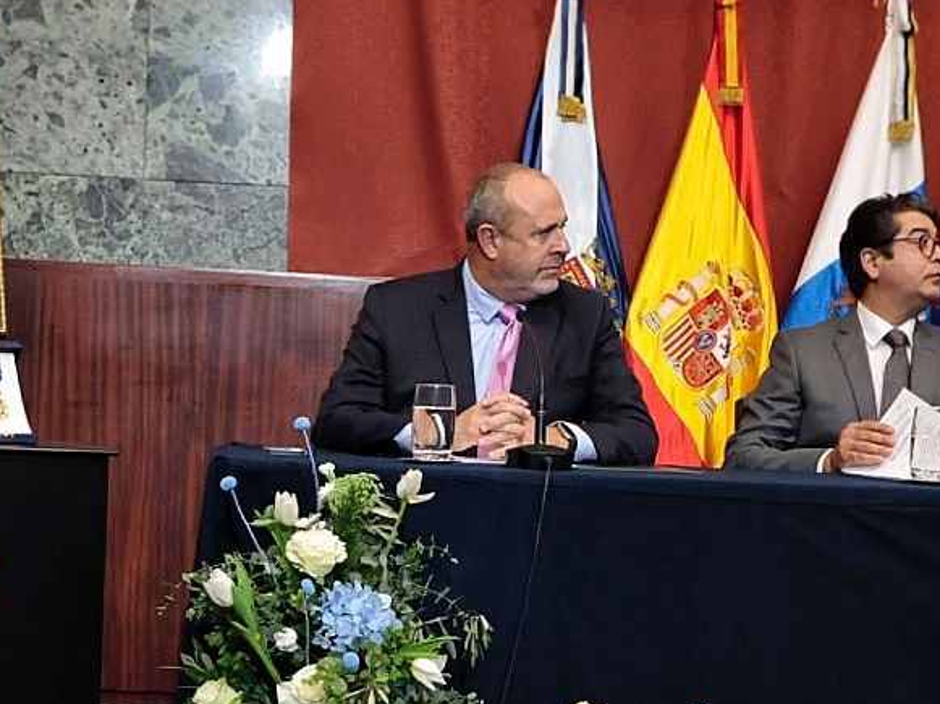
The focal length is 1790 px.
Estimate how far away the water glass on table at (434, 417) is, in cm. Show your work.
Edges: (436, 383), (430, 461)
True size ≈ 12.5 cm
Size in the image = sqrt((436 - 430)^2 + (461 - 383)^2) = 78 px
Depth = focal length * true size / size in the image = 1790 * 12.5 / 78 = 286.9 cm
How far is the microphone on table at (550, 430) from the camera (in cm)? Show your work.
Edges: (522, 312), (515, 465)
True size ≈ 23.9 cm
Size in the image = sqrt((522 - 515)^2 + (465 - 312)^2) = 153 px
Depth = focal length * true size / size in the image = 1790 * 23.9 / 153 = 279.6 cm
